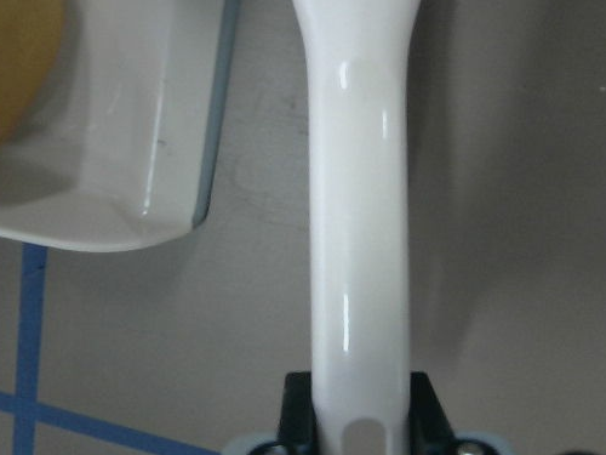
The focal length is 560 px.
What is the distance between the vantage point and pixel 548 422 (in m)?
0.21

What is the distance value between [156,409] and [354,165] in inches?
6.10

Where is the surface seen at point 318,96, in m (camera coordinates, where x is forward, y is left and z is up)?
(0.133, -0.004, 0.031)

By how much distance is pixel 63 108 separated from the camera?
0.20 metres

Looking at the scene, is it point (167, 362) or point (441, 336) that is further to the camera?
point (167, 362)

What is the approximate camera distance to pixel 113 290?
0.726ft

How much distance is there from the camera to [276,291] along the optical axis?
0.21 metres

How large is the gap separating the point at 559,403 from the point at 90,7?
218 mm

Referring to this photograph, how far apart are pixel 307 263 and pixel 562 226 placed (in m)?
0.09

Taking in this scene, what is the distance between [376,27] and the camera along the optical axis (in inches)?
5.05

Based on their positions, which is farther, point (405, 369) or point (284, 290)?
point (284, 290)

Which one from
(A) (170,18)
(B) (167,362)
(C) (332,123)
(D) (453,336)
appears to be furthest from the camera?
(B) (167,362)

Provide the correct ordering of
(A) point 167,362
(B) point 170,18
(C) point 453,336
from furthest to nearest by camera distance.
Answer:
(A) point 167,362 → (C) point 453,336 → (B) point 170,18

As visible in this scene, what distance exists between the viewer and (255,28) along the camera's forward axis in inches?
7.21

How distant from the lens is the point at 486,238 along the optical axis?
0.633 feet

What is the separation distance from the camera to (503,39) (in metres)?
0.17

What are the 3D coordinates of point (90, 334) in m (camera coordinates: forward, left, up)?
(0.229, 0.085, -0.042)

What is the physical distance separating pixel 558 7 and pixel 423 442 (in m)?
0.13

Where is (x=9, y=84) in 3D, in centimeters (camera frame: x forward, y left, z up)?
(18.4, 9.6, 4.7)

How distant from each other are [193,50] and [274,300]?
0.309ft

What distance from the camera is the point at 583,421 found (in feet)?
0.68

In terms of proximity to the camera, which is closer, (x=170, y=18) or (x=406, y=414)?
(x=406, y=414)

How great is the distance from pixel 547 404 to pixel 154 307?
0.15 metres
